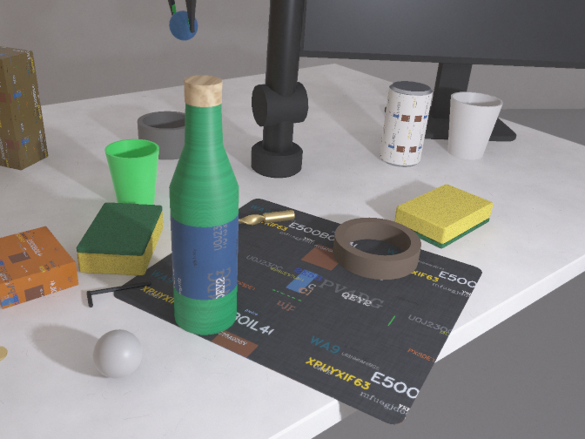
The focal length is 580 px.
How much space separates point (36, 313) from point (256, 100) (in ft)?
1.418

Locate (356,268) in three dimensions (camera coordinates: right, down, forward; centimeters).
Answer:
(7.0, 5.4, 64.4)

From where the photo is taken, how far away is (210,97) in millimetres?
451

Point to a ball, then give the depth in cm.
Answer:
(181,26), 119.1 cm

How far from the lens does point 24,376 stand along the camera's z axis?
481 mm

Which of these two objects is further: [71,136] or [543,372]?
[543,372]

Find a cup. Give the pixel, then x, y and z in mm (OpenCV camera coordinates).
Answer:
(471, 123), at (286, -154, 938)

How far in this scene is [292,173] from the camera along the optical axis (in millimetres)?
866

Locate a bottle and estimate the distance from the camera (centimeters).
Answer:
[204,216], 48.2 centimeters

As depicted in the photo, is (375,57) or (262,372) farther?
(375,57)

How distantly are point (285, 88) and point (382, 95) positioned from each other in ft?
1.717

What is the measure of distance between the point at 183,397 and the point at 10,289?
0.212 m

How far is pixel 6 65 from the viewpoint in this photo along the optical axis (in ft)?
2.513

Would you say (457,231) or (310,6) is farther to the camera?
(310,6)

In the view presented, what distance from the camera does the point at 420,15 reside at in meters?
1.024

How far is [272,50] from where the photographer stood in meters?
0.789

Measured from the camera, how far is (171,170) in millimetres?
865

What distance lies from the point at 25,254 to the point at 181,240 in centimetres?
20.0

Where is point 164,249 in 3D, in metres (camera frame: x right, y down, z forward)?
(-0.147, 0.035, 0.669)

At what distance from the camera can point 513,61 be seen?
3.526 feet
